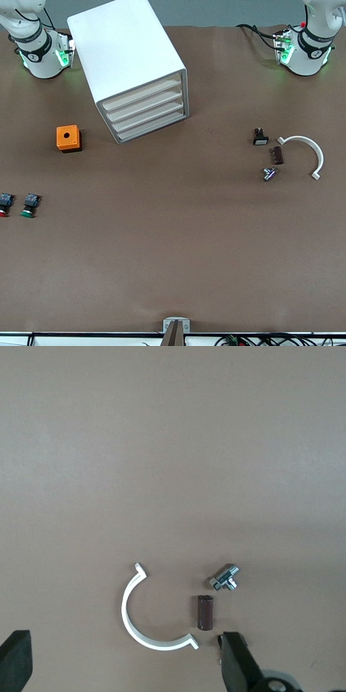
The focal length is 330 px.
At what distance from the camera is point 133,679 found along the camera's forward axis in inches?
24.84

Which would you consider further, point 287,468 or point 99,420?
point 287,468

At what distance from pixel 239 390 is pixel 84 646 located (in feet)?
1.856

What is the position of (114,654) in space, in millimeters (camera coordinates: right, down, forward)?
(-115, 268, 623)

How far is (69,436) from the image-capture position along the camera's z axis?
58.0cm

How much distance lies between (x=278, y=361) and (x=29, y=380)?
449 mm

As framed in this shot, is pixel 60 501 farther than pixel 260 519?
No

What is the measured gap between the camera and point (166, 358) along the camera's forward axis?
58.6cm

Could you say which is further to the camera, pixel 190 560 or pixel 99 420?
pixel 190 560

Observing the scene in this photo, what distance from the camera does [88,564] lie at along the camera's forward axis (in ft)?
1.980

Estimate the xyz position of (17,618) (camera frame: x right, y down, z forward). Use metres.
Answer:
(-0.302, 0.194, 0.598)

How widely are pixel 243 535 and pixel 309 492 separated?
0.148 m

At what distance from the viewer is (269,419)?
2.014 ft

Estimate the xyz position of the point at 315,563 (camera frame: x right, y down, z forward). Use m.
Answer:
(0.275, 0.087, 0.647)

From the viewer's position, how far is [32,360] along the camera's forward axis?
562 millimetres

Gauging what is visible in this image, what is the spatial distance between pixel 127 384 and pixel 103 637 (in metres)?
0.477

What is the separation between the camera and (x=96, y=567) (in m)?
0.606

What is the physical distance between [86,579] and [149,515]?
0.173 meters

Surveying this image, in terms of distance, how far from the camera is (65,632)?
610mm

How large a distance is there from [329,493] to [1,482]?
61.6cm

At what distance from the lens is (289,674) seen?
0.662m
